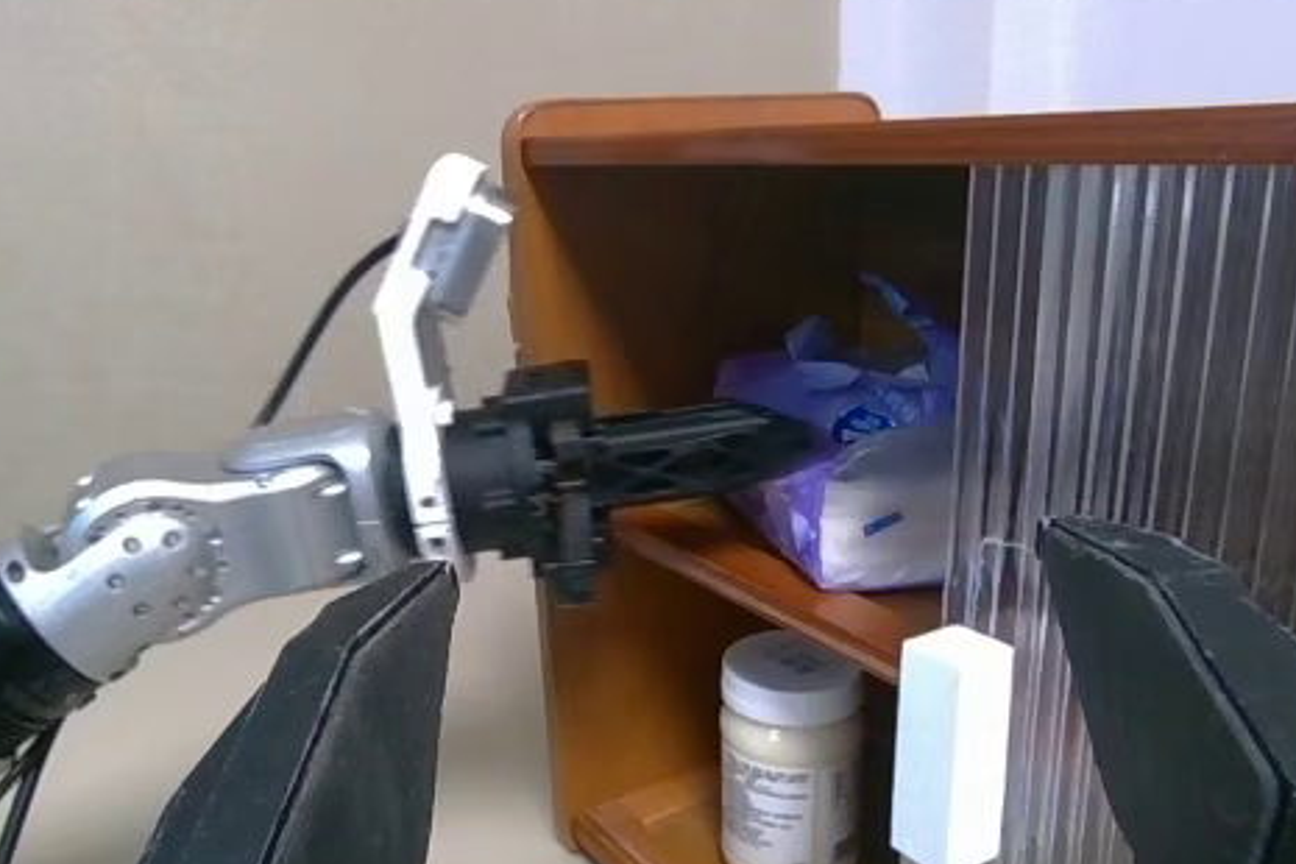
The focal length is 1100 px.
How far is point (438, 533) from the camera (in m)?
0.321
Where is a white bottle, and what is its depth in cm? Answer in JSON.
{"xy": [787, 723], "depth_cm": 38.6}
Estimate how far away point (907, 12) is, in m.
0.846
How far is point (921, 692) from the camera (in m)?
0.259
